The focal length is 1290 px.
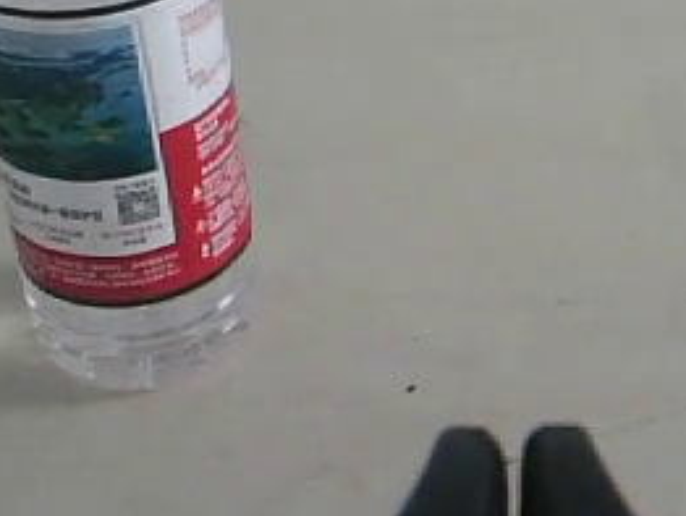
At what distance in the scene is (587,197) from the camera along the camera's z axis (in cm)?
43.8

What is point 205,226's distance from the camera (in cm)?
35.8

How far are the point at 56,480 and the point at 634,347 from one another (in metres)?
0.164

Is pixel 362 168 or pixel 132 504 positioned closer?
pixel 132 504

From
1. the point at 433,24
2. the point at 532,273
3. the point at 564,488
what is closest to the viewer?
the point at 564,488

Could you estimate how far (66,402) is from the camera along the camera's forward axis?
1.250ft

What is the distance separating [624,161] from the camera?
0.455 metres

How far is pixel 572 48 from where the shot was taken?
0.521 metres

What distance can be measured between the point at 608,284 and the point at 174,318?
5.25 inches

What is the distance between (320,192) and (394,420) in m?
0.114

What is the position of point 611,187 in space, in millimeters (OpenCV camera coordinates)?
(93, -24, 442)

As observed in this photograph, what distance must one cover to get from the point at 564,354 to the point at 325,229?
0.099 m

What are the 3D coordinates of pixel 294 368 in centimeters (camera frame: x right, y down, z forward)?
(-1.4, 3.2, 38.4)

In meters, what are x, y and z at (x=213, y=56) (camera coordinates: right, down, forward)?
(-0.033, -0.052, 0.337)

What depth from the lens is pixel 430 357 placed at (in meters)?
0.382

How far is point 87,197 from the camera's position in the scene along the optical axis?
340 mm

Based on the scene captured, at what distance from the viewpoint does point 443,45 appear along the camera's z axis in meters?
0.527

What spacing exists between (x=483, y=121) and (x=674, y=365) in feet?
0.475

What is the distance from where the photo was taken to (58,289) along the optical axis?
1.186ft

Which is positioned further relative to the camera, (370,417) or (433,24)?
(433,24)

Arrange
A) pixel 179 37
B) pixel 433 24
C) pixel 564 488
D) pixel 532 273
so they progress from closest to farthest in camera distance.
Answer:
1. pixel 564 488
2. pixel 179 37
3. pixel 532 273
4. pixel 433 24

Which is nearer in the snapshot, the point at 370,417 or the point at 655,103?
the point at 370,417

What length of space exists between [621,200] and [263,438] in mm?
153
